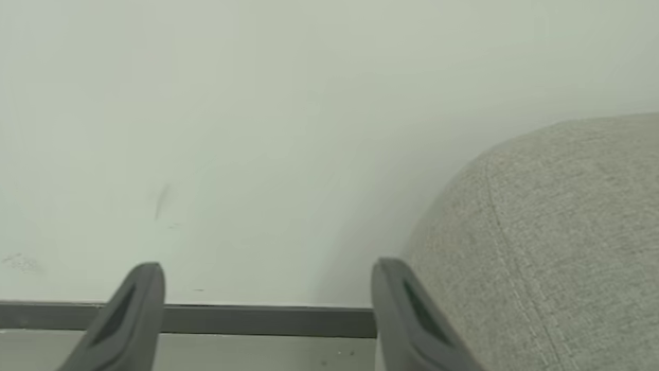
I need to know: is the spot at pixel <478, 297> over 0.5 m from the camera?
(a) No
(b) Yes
a
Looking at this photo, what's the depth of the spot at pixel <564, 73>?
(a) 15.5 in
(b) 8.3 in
a
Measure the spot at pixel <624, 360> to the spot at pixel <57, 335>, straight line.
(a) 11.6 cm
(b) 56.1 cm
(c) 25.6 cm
b
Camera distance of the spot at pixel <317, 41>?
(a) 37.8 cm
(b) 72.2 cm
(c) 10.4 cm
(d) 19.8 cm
a
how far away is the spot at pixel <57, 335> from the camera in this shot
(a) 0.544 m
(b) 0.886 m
a
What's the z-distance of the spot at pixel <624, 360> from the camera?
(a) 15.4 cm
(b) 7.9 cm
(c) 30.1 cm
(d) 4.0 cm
a
